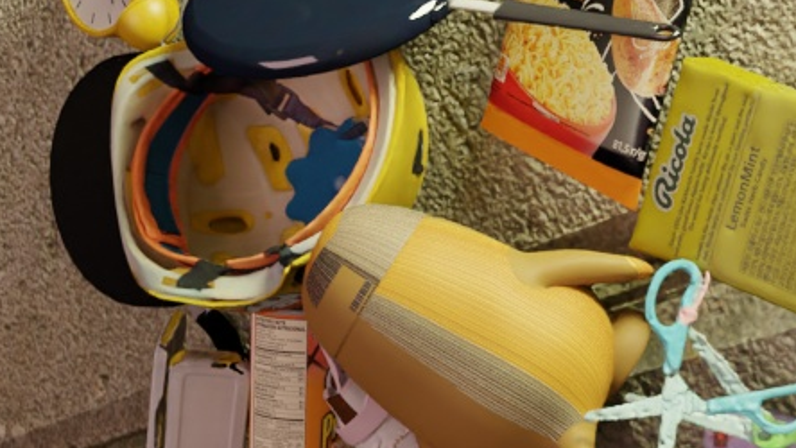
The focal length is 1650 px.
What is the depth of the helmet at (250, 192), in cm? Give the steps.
Edge pixels: (110, 172), (426, 172)
True size ≈ 21.5 cm
Size in the image = 426 - 110 = 316 px
Depth = focal length * true size / size in the image = 1650 * 21.5 / 316 = 112.3 cm
